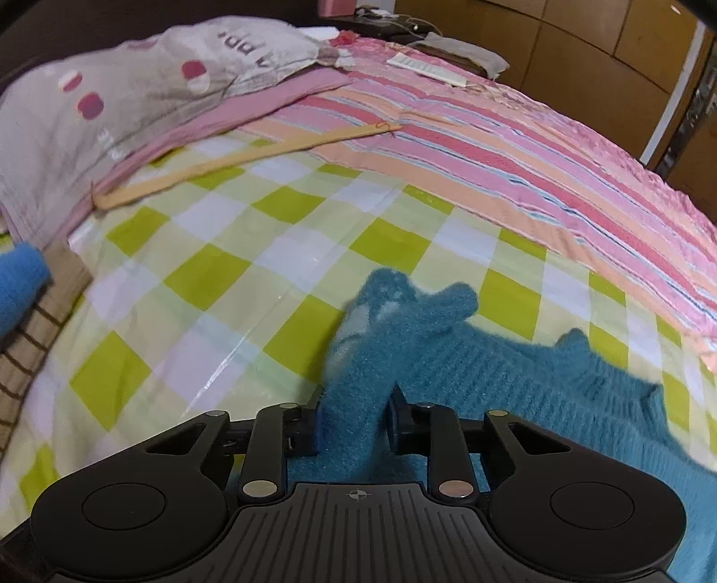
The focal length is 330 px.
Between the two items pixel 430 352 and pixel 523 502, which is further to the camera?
pixel 430 352

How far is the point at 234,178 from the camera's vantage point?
326mm

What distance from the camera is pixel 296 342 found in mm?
216

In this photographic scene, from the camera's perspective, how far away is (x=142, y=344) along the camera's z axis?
20.0 centimetres

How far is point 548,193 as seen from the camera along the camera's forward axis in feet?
1.299

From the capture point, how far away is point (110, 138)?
266mm

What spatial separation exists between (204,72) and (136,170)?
7.06 inches

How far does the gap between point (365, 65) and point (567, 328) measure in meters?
0.727

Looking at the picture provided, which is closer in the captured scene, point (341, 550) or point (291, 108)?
point (341, 550)

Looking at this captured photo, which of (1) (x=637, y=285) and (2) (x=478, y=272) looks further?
(1) (x=637, y=285)

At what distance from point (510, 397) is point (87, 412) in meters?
0.264

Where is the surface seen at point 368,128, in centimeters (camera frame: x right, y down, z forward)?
(1.4, -27.4, 45.1)

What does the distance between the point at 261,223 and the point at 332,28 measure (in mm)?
922

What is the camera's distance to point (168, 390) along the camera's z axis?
7.26 inches

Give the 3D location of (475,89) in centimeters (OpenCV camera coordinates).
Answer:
(28.6, -53.8, 65.4)

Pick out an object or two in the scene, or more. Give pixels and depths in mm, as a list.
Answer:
- bed (224,269): 245 mm

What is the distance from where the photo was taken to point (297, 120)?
0.445 m

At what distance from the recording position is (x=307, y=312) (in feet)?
0.755
